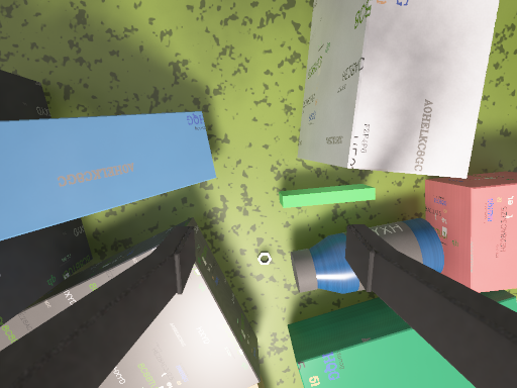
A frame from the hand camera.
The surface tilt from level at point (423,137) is 0°.
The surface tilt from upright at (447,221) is 0°.
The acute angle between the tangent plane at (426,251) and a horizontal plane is 15°.
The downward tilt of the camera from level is 81°.
